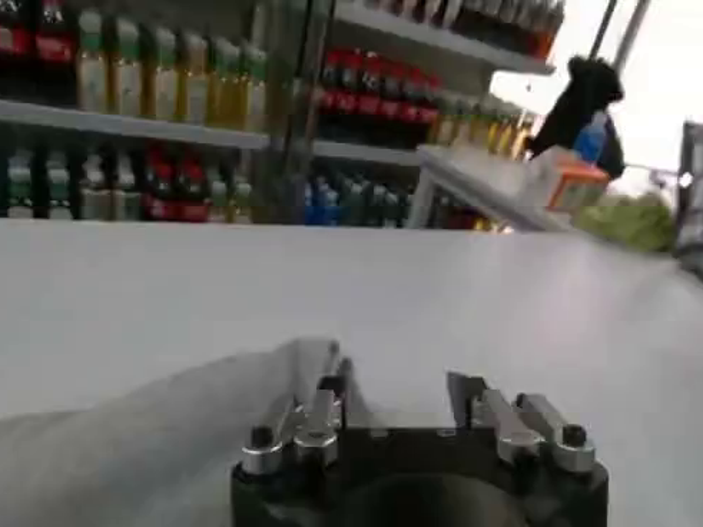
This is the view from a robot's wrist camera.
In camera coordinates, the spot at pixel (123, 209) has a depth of 120cm.
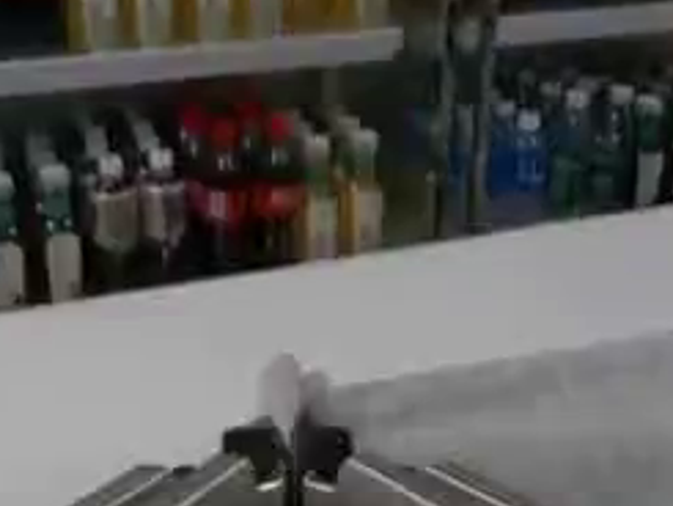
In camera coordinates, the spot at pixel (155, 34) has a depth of 111cm.
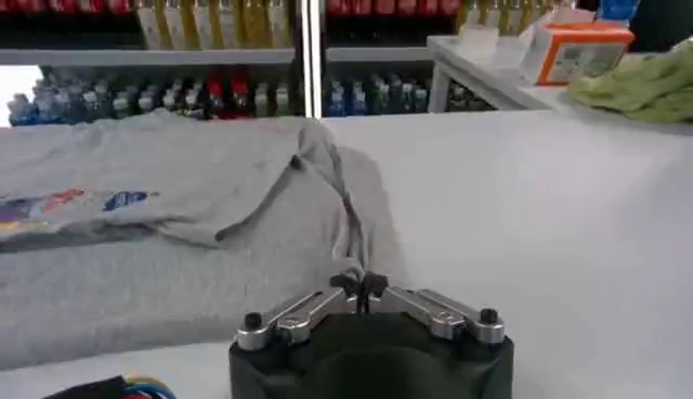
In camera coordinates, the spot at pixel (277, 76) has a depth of 131cm.
